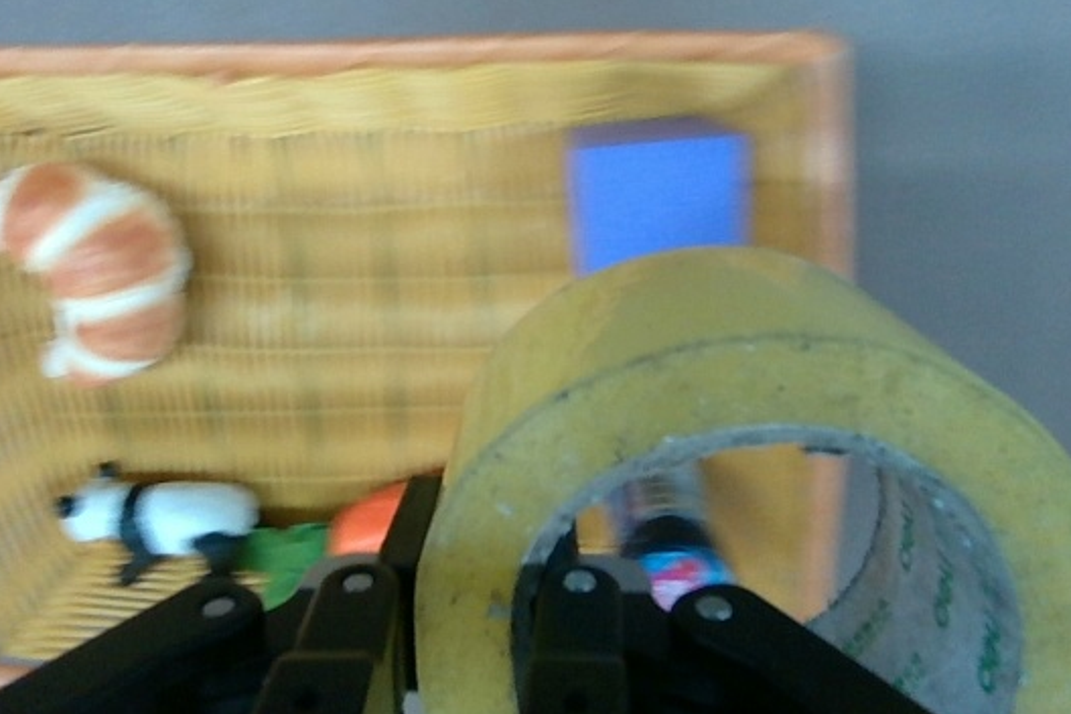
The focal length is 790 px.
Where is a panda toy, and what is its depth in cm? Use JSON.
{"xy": [167, 516], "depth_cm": 36.6}
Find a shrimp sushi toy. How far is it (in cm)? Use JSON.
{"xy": [86, 268], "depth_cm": 31.2}
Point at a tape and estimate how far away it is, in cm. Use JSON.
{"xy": [733, 349], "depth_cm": 10.9}
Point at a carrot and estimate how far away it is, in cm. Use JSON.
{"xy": [366, 520], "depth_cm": 36.7}
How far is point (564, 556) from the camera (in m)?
0.127
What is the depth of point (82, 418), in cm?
38.3
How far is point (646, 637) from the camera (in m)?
0.112
